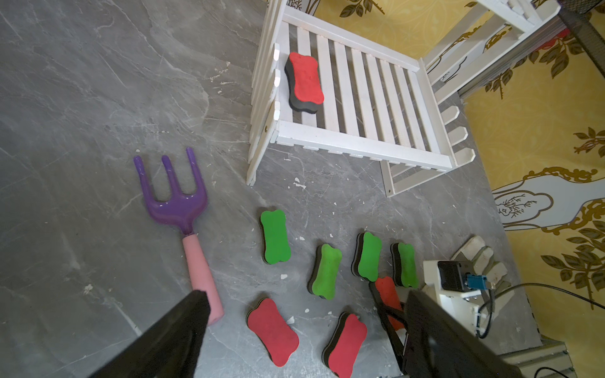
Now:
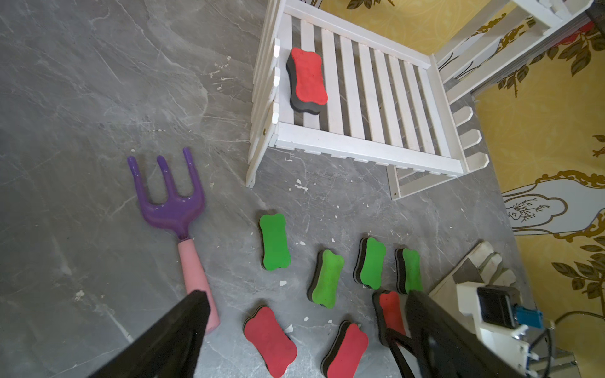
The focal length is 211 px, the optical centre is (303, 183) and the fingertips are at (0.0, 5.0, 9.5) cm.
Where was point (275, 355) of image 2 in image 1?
[278, 345]
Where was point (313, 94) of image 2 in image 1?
[310, 94]
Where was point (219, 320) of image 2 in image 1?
[223, 312]
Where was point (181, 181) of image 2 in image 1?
[185, 180]
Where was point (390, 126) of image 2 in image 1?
[383, 126]
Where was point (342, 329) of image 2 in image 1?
[342, 319]
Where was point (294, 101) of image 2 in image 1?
[293, 101]
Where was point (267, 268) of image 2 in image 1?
[269, 262]
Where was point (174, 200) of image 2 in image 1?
[178, 198]
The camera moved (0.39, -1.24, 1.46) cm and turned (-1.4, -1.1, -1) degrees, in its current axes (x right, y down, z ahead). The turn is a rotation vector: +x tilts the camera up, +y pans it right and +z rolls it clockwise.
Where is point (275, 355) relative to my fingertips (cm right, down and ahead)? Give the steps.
In image 1: (278, 345)
Lens distortion: small
Corrected for the turn = (278, 345) rotated by (1.4, 1.1, 1) degrees = (280, 336)
Parallax in y = 336 − 355 = -19 px
Pixels from centre = 336 − 183 = 153 px
Depth = (focal length × move down − pixels from centre × move ahead) ÷ parallax = (211 × (-1.24) − 153 × 1.46) ÷ (-19) = (-261.64 − 223.38) ÷ (-19) = -485.02 ÷ (-19) = 25.5 cm
Right of the camera ≈ -3.4 cm
Down from the camera ≈ 19.6 cm
Offset = (right, down, depth) − fingertips = (-3.4, 19.6, 25.5) − (0.0, 5.0, 9.5) = (-3.4, 14.6, 16.0) cm
Between the fingers? no
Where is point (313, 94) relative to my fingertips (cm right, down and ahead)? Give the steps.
In image 1: (310, 94)
Lens distortion: small
Corrected for the turn = (310, 94) rotated by (1.4, 1.1, 1) degrees = (316, 88)
Parallax in y = 88 − 94 = -6 px, too small to triangulate
Depth ≈ 22.8 cm
Right of the camera ≈ 1.0 cm
Down from the camera ≈ -9.0 cm
Offset = (right, down, depth) − fingertips = (1.0, -9.0, 22.8) − (0.0, 5.0, 9.5) = (1.0, -14.0, 13.3) cm
Between the fingers? no
